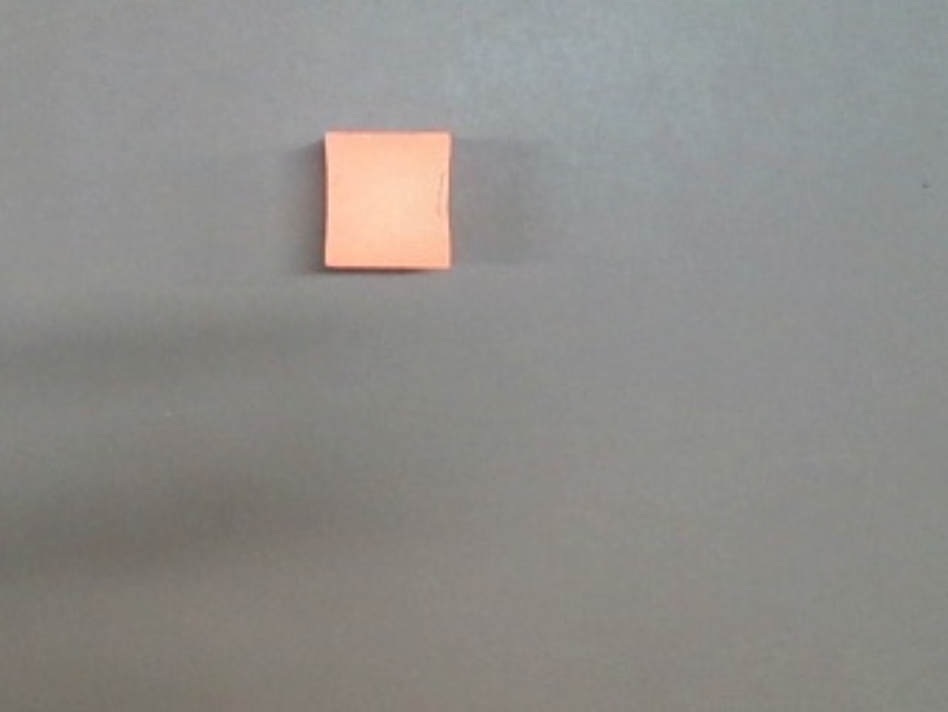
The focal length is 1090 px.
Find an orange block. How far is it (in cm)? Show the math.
Position in the image: (385, 175)
Edge pixels: (388, 133), (388, 267)
Apparent span = 267 - 133 = 134 px
True span ≈ 6.5 cm
Distance from the camera = focal length · true span / apparent span = 1090 · 6.5 / 134 = 52.9 cm
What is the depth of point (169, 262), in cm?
56.7
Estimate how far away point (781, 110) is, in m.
0.54
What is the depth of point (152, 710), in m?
0.61
